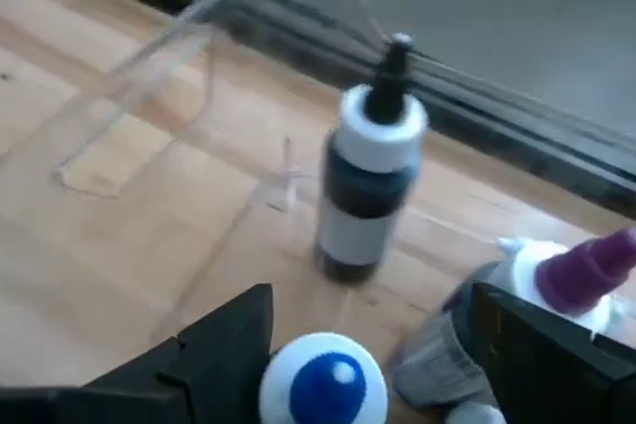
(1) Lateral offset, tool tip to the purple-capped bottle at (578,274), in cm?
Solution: right by 5.5 centimetres
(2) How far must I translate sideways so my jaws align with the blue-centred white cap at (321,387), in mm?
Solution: left by 14 millimetres
